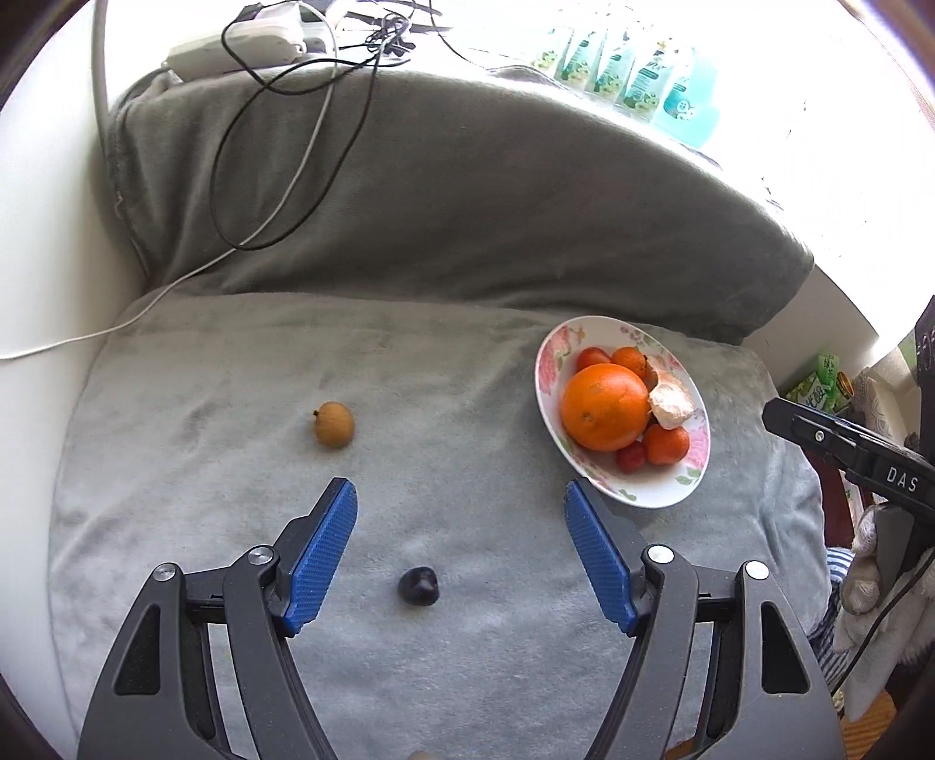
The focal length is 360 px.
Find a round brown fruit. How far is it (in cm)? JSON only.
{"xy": [332, 418], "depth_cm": 22.1}
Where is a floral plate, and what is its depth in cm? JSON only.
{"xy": [650, 486], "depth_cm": 24.4}
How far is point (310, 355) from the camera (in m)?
0.26
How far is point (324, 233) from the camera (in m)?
0.27
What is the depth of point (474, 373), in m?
0.28
